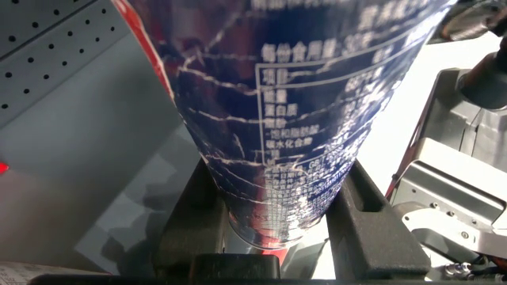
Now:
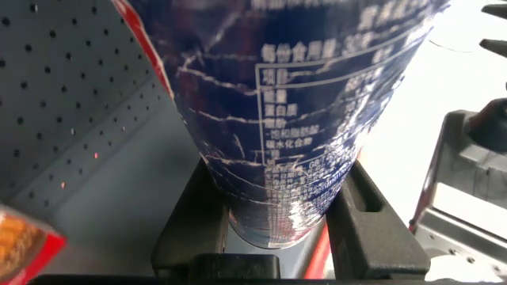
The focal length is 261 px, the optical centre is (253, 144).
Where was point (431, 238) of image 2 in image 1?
[413, 192]
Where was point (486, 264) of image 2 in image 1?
[466, 218]
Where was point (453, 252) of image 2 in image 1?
[434, 206]
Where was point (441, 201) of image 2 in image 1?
[427, 156]
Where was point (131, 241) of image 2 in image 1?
[84, 169]
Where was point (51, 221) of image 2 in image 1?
out of view
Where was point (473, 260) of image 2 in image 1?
[452, 214]
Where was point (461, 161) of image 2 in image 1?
[451, 117]
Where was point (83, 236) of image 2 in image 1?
[26, 162]
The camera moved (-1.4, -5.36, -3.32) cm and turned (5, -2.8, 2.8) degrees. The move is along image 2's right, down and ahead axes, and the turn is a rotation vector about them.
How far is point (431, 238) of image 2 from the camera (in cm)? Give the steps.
Match in image 1: (413, 192)
Lens distortion: small
Corrected for the turn = (413, 192) rotated by (-5, 2.8, -2.8) degrees = (437, 209)
Disparity in y = 209 - 238 = -29 px
Pixels from centre = 209 - 144 = 65 px
Depth = (focal length * move down - pixels from centre * move ahead) / disparity = (261 * (-5.36) - 65 * (-3.32)) / (-29) = (-1398.96 - (-215.8)) / (-29) = -1183.16 / (-29) = 40.8 cm
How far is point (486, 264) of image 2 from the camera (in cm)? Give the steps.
Match in image 1: (466, 218)
Lens distortion: small
Corrected for the turn = (466, 218) rotated by (-5, 2.8, -2.8) degrees = (499, 235)
Disparity in y = 235 - 264 = -29 px
Pixels from centre = 235 - 144 = 91 px
Depth = (focal length * move down - pixels from centre * move ahead) / disparity = (261 * (-5.36) - 91 * (-3.32)) / (-29) = (-1398.96 - (-302.12)) / (-29) = -1096.84 / (-29) = 37.8 cm
